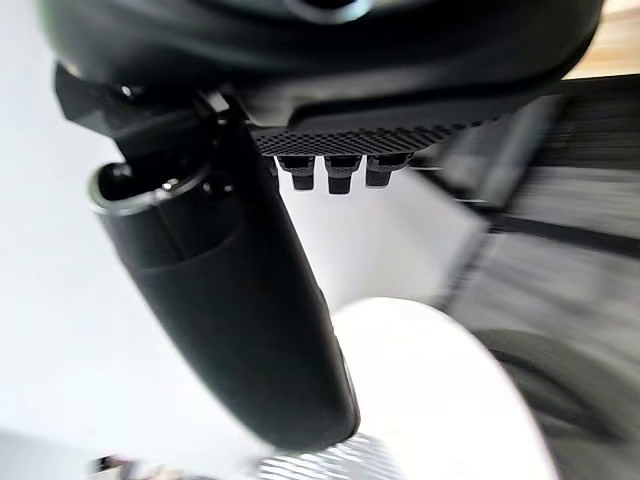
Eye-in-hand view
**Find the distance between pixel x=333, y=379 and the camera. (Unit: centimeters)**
About 9.0cm.

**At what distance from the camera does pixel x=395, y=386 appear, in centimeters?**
The camera is 58.1cm from pixel x=395, y=386.

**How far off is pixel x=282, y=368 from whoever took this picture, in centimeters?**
7.7cm from the camera.

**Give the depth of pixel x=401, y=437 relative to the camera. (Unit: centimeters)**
Looks like 52.5cm.

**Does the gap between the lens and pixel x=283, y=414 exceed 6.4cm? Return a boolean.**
true

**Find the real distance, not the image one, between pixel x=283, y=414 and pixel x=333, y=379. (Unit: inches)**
0.7in

